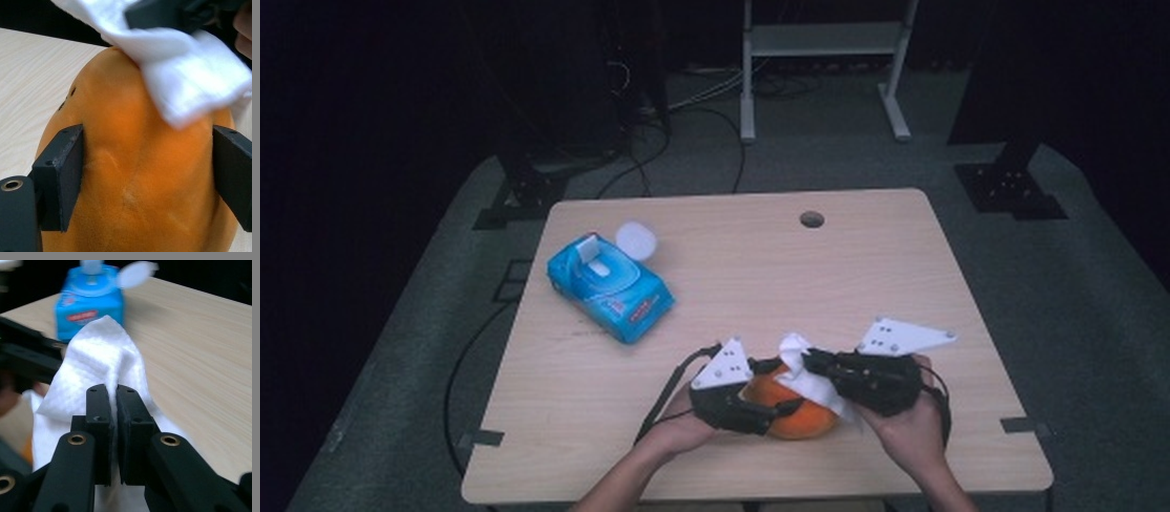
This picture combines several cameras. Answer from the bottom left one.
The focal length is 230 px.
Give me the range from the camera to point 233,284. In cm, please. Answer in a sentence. Point 233,284 has a depth from the camera of 147.4 centimeters.
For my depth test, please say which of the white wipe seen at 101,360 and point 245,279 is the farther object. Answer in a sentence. Between the white wipe seen at 101,360 and point 245,279, the one lying at greater depth is point 245,279.
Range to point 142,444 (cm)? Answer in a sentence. Point 142,444 appears at a camera distance of 7.4 centimeters.
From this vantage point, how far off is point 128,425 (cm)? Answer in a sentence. In camera coordinates, point 128,425 has a depth of 7.4 centimeters.
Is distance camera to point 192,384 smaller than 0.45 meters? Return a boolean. True
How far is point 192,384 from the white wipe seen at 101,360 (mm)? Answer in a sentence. Point 192,384 and the white wipe seen at 101,360 sit about 226 millimeters from each other.
